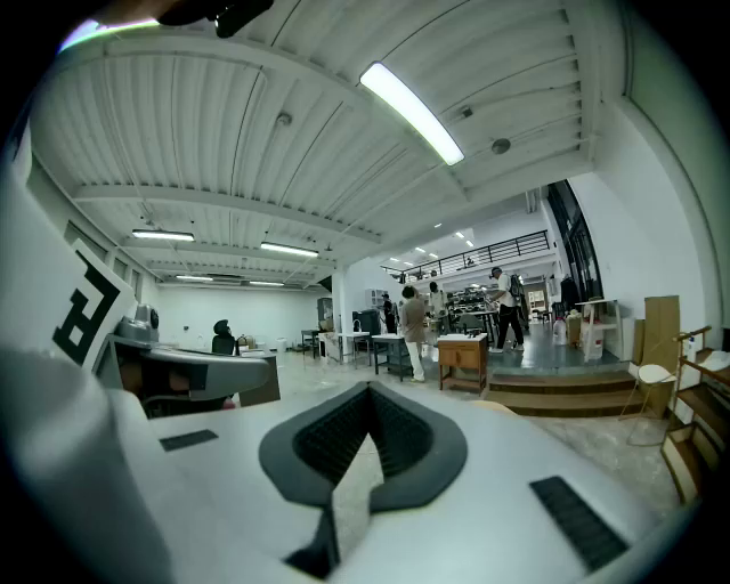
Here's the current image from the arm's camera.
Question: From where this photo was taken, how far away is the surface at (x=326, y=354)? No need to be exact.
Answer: Its depth is about 166in.

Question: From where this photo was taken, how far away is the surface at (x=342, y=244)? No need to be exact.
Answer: Its depth is about 152in.

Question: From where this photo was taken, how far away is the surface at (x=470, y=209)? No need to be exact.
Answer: Its depth is about 91in.

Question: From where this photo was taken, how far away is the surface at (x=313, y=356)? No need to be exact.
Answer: Its depth is about 198in.

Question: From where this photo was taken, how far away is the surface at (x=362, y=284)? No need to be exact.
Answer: Its depth is about 218in.

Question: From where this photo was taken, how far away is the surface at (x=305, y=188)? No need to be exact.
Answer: Its depth is about 79in.

